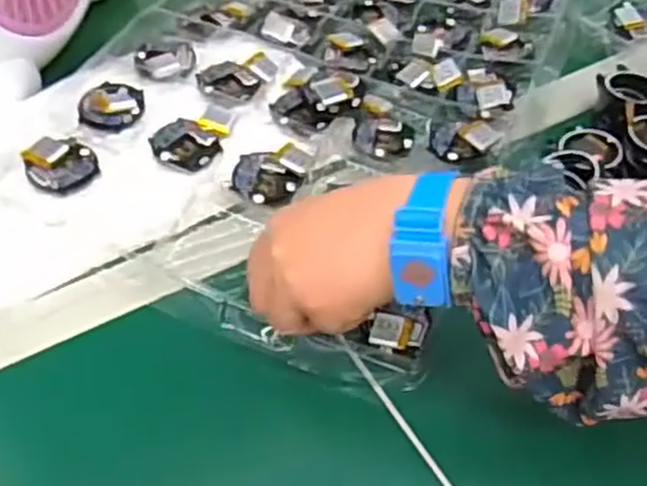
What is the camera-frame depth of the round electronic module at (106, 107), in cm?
52.0
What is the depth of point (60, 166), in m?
0.483
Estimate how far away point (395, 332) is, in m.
0.460
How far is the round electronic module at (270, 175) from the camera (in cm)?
51.3
